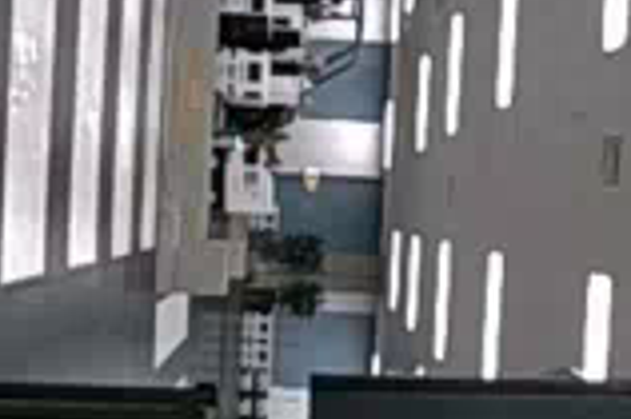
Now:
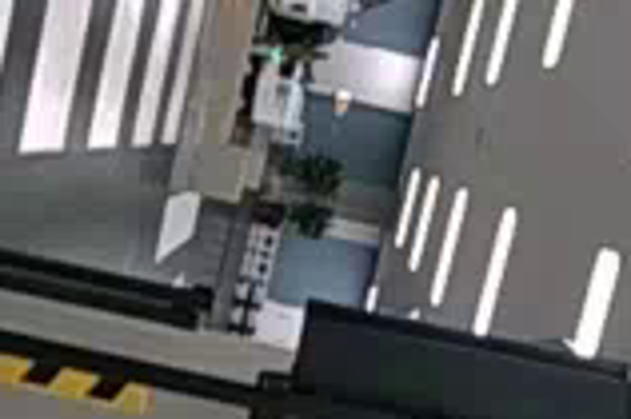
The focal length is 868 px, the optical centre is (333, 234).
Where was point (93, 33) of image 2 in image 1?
[56, 156]
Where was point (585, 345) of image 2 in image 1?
[593, 371]
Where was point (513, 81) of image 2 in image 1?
[472, 128]
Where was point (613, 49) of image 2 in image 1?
[561, 80]
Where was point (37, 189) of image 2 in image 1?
[24, 317]
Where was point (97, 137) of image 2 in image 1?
[76, 255]
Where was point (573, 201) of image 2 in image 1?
[553, 232]
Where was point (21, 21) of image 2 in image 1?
out of view
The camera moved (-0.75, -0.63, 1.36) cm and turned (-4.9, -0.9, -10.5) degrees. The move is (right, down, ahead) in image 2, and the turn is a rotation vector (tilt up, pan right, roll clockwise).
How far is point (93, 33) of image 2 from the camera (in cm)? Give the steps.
Same point in image 1: (56, 156)
Lens distortion: small
With the camera's turn undone = (56, 156) rotated by (4.9, 0.9, 10.5) degrees = (93, 33)
Shift in x = 93 - 93 = 0 px, too small to triangulate
Depth by eye ≈ 356.7 cm
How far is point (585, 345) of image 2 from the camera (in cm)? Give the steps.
Same point in image 1: (593, 371)
Lens distortion: small
With the camera's turn undone = (593, 371) rotated by (4.9, 0.9, 10.5) degrees = (582, 342)
Shift in x = 582 - 585 = -3 px, too small to triangulate
Depth by eye ≈ 424.9 cm
